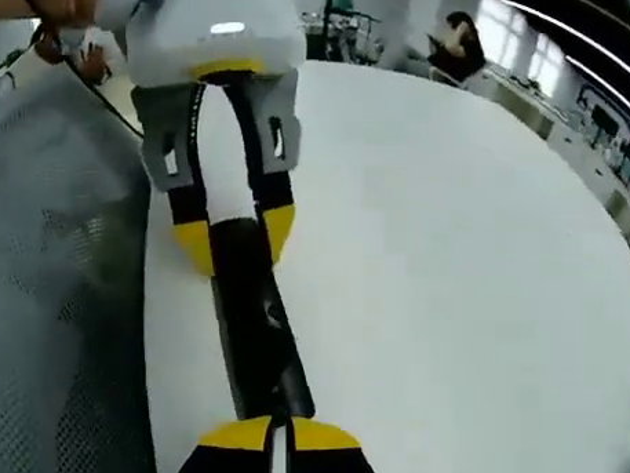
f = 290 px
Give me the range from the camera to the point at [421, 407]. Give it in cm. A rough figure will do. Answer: Approximately 16 cm.
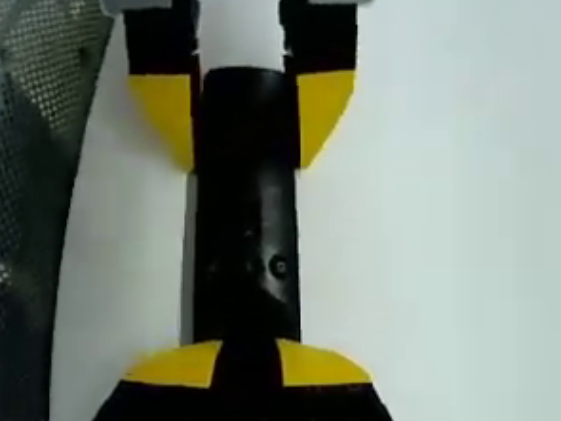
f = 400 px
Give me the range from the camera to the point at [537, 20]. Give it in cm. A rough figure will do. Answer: Approximately 22 cm.
